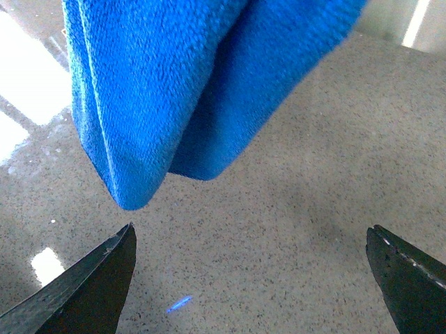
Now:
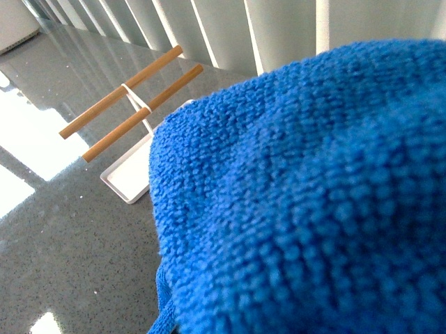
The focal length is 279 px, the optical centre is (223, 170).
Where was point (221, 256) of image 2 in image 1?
moved
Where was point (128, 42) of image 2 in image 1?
out of view
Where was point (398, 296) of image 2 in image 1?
out of view
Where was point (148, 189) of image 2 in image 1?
hidden
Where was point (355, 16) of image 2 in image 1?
out of view
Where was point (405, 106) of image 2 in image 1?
out of view
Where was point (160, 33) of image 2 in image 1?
out of view
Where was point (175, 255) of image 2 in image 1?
moved
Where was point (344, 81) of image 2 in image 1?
out of view
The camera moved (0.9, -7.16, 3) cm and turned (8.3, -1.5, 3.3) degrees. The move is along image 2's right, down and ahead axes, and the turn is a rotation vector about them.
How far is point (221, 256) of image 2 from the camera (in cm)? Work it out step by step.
Match in image 1: it moved, so can't triangulate
Estimated depth ≈ 6.4 cm
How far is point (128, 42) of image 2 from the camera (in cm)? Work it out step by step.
Match in image 1: out of view, so can't triangulate
Estimated depth ≈ 91.6 cm
